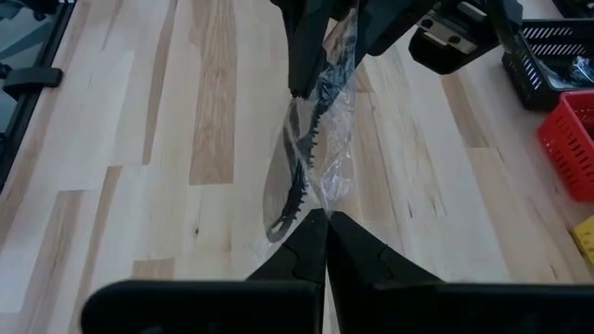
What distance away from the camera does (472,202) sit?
1.040 feet

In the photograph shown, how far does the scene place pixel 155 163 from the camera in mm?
323

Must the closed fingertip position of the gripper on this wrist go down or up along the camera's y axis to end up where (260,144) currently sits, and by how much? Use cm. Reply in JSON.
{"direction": "up", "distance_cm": 4.6}

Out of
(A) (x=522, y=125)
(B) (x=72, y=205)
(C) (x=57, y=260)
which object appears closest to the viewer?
(C) (x=57, y=260)

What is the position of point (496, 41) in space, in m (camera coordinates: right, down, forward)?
(0.114, -0.073, 0.173)

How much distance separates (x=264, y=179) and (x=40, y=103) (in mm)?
282

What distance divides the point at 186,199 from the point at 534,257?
1.145 feet

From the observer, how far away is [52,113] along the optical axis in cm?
34.6

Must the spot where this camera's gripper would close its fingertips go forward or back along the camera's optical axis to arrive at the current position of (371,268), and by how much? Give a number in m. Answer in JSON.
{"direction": "back", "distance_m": 0.045}

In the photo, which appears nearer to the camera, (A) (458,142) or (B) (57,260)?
(B) (57,260)

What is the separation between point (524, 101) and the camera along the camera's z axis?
368mm

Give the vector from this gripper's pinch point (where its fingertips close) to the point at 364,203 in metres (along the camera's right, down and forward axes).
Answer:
(0.058, 0.018, 0.203)

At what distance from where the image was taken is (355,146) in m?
0.34

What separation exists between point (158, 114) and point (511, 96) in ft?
1.44

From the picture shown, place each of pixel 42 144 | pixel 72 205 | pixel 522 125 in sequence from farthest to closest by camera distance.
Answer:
pixel 522 125
pixel 42 144
pixel 72 205

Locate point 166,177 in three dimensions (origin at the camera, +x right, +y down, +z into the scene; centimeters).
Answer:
(-13.7, 1.0, 31.6)

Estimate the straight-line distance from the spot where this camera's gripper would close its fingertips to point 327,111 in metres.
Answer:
0.04

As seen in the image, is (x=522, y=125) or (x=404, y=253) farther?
(x=522, y=125)

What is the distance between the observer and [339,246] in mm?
82

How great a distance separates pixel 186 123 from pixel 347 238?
0.31 meters

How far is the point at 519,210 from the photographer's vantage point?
31.5 centimetres

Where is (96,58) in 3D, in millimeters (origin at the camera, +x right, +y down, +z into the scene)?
(-258, -141, 386)

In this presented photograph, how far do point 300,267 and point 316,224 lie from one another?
0.03 metres

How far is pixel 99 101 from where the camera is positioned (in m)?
0.36

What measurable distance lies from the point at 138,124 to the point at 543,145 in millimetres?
470

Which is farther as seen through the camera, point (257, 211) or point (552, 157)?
point (552, 157)

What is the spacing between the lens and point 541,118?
1.212 feet
